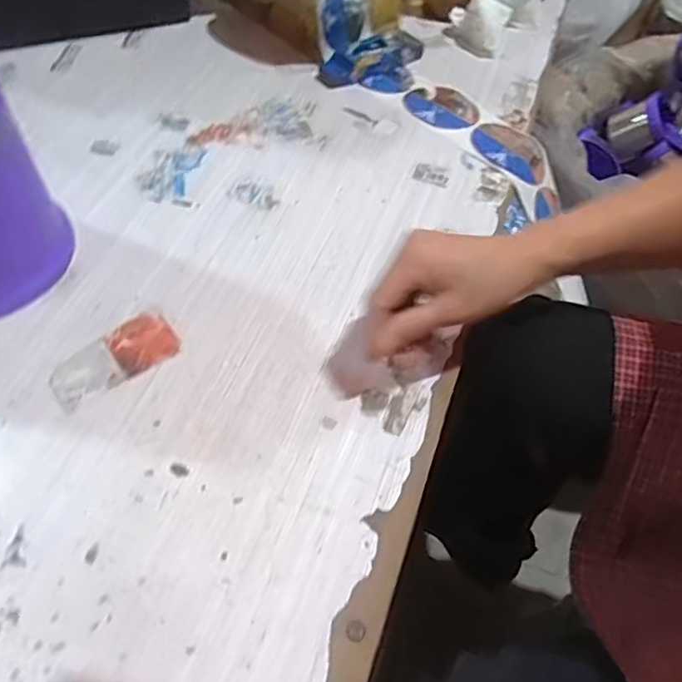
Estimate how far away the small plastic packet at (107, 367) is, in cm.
49.0
